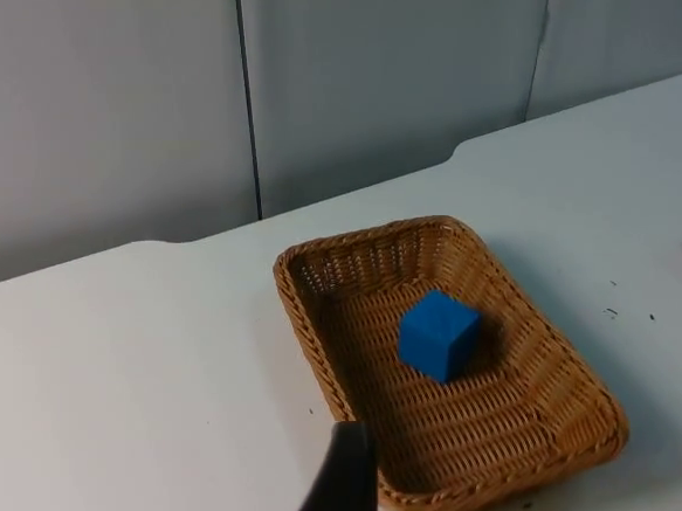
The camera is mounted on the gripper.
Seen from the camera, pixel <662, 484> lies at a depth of fifty-four centimetres.
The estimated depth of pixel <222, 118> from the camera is seventy-seven centimetres.
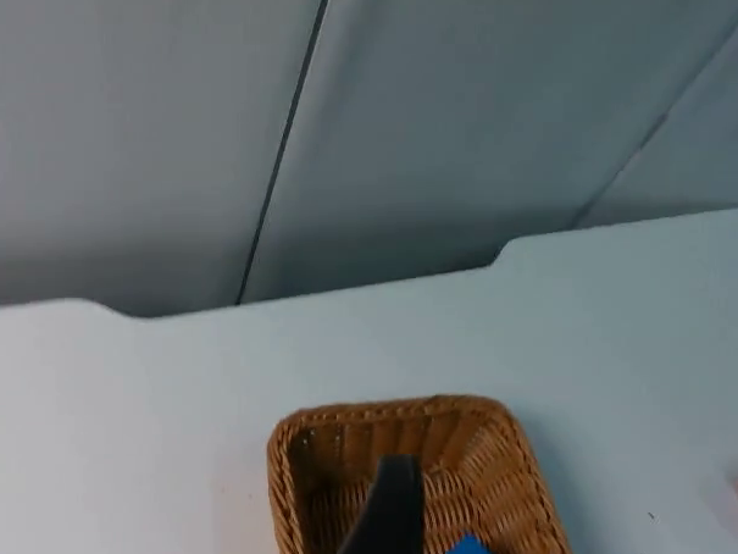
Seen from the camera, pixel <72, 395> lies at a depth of fifty-four centimetres.
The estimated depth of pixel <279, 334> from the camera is sixty-two centimetres.
